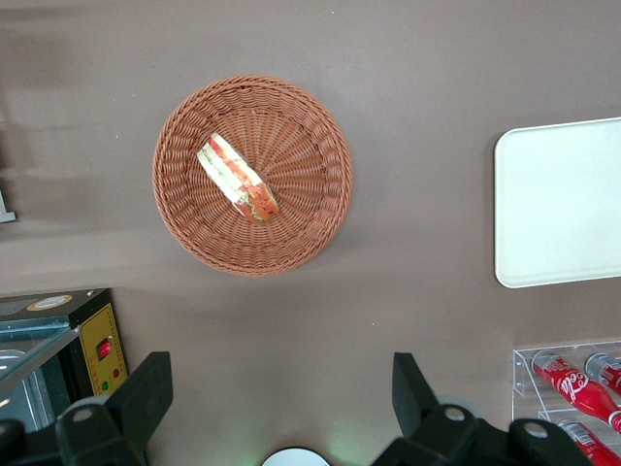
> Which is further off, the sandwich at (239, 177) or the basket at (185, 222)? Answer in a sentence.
In this photo, of the sandwich at (239, 177) and the basket at (185, 222), the more distant one is the basket.
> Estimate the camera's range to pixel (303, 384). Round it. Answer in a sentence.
The distance from the camera to pixel (303, 384) comes out to 0.69 m.
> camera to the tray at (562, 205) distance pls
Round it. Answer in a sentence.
The camera depth at the tray at (562, 205) is 0.62 m.
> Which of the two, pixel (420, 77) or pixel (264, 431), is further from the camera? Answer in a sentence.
Given pixel (420, 77) and pixel (264, 431), the farther one from the lens is pixel (264, 431).
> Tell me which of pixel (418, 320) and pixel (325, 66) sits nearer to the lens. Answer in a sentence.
Between pixel (325, 66) and pixel (418, 320), the nearer to the camera turns out to be pixel (325, 66).
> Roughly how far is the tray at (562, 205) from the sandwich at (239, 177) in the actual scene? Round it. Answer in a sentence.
The Euclidean distance from the tray at (562, 205) to the sandwich at (239, 177) measures 0.53 m.
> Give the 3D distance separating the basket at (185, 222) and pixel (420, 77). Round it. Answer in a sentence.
The segment joining the basket at (185, 222) and pixel (420, 77) has a length of 0.43 m.
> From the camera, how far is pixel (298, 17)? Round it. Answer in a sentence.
The image puts pixel (298, 17) at a depth of 0.56 m.
